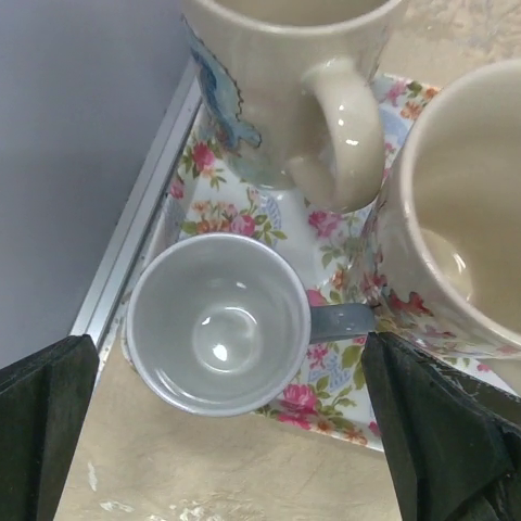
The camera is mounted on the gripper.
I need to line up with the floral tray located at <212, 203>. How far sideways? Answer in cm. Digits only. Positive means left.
1.8
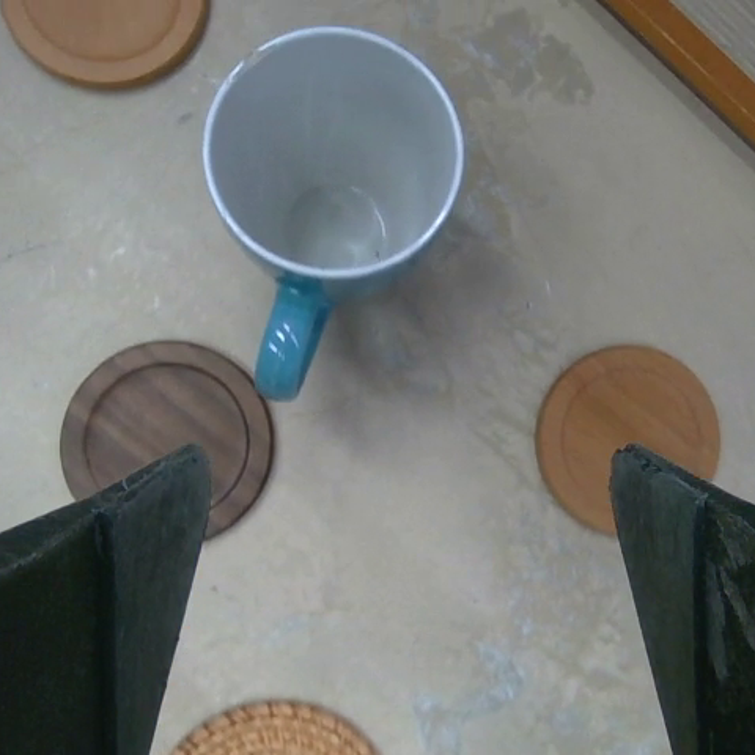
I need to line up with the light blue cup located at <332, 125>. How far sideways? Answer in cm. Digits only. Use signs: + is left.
3.1
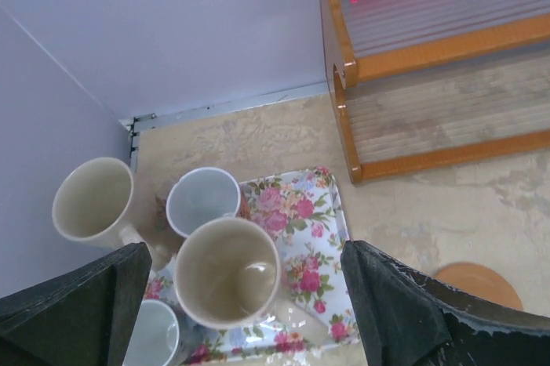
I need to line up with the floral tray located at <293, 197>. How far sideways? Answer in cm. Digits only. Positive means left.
-4.5
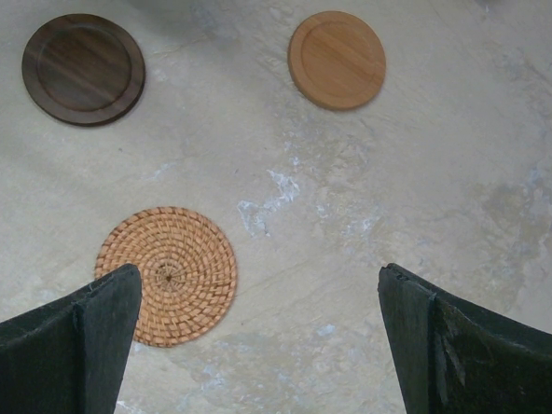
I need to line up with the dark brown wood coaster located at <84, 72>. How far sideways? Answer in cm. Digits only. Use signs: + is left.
13.8
